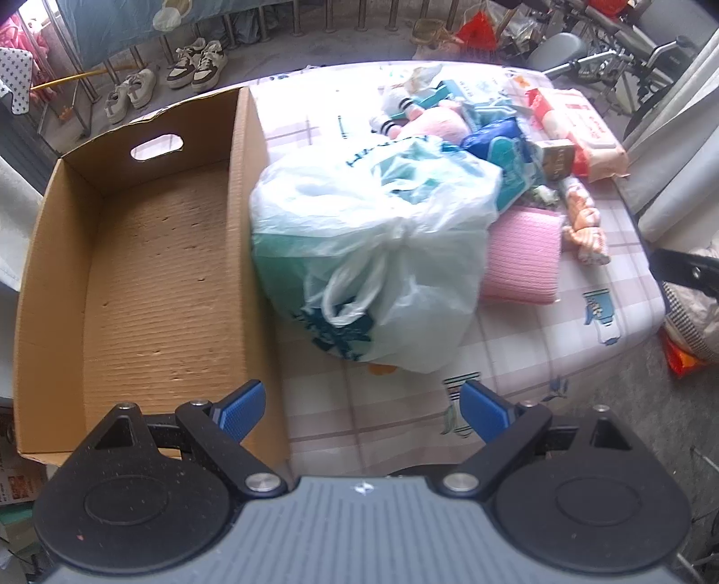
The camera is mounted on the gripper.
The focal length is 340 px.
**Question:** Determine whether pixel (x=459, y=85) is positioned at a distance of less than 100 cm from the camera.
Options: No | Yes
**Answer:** Yes

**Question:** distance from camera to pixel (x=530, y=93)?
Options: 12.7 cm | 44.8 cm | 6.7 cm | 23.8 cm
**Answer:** 44.8 cm

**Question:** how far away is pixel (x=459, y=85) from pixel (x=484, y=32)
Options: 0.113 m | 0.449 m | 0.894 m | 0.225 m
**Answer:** 0.894 m

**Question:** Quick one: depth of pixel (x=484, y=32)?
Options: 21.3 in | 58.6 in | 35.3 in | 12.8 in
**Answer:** 35.3 in

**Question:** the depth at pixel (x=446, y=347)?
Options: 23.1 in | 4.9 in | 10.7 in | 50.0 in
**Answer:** 10.7 in

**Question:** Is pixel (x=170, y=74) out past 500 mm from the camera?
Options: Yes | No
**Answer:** Yes

